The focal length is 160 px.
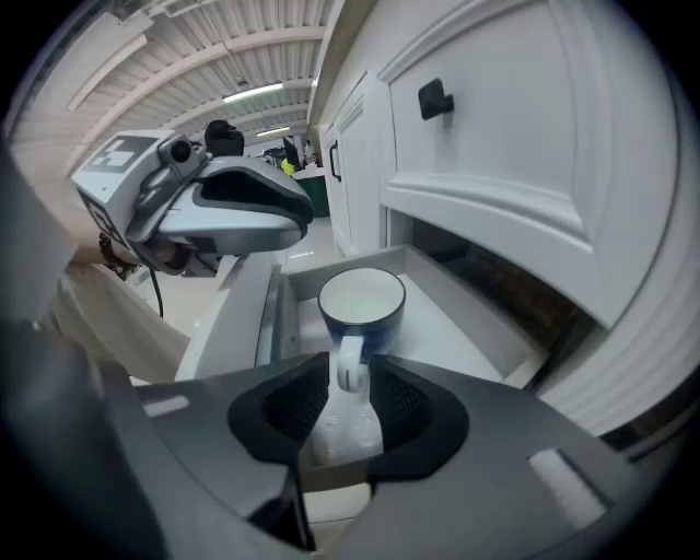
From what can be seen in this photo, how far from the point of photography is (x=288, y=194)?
10.6cm

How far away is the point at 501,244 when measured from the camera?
96 millimetres

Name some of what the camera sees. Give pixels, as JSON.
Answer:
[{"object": "drawer floor", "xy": [433, 341]}, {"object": "mug", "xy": [360, 302]}]

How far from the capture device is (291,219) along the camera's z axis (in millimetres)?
98

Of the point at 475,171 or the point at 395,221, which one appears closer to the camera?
the point at 475,171

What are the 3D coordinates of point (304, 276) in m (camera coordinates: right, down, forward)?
(-0.073, -0.001, 0.258)

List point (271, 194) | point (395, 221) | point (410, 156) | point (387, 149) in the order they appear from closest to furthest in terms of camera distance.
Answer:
point (271, 194) → point (410, 156) → point (387, 149) → point (395, 221)

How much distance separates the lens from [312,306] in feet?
0.857

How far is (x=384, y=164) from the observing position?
237mm

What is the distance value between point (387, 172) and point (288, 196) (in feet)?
0.657

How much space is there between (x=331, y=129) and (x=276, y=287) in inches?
23.15

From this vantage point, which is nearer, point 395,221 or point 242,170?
point 242,170

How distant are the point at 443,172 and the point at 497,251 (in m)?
0.093

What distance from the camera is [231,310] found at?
3.91 inches

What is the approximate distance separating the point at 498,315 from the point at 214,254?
278mm

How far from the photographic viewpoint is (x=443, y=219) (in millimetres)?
152

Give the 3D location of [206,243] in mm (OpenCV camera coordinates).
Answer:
(-95, -22, 87)

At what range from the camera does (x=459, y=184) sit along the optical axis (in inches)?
4.68
